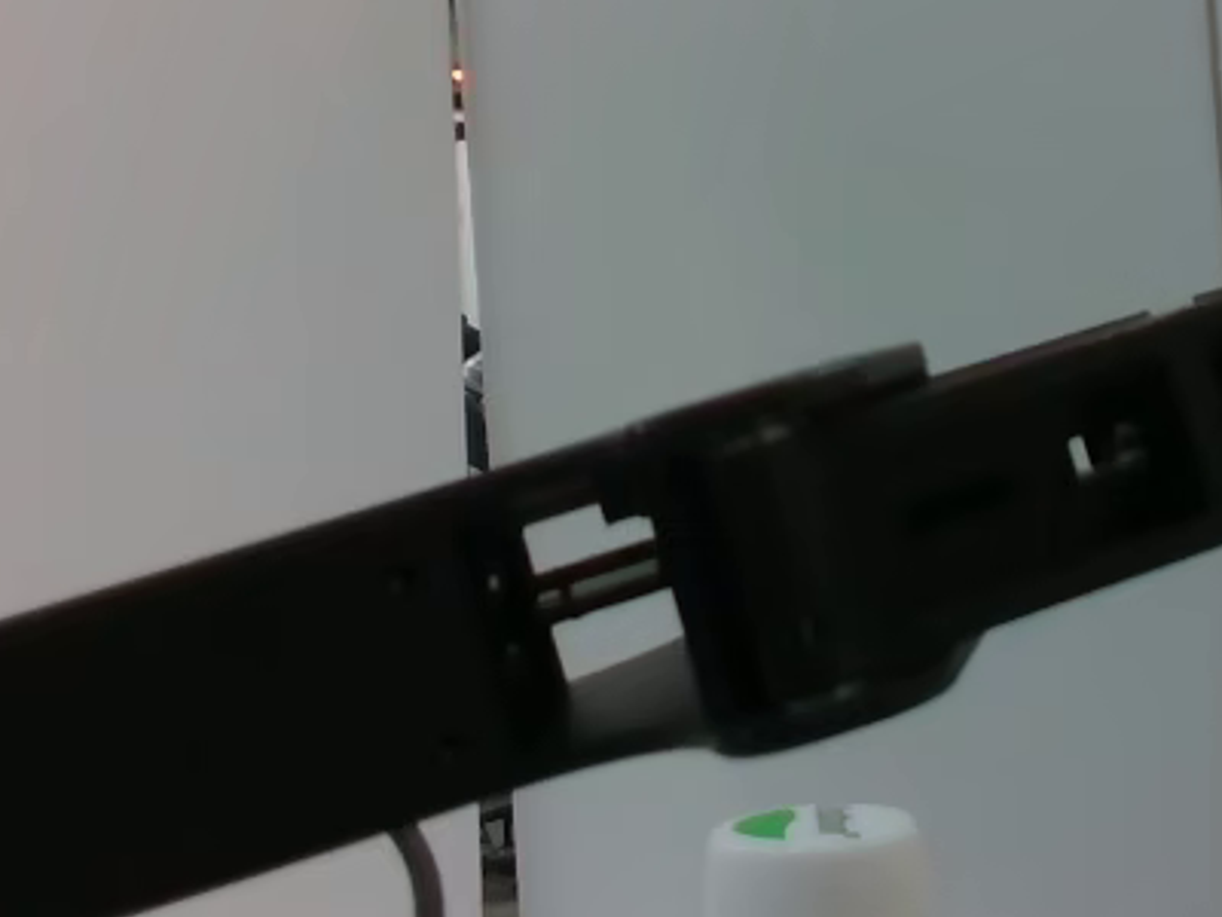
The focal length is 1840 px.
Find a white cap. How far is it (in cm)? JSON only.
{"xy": [820, 872], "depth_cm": 25.3}
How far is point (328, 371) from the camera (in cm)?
75.0
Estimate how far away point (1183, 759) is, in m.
0.529
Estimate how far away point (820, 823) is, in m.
0.266
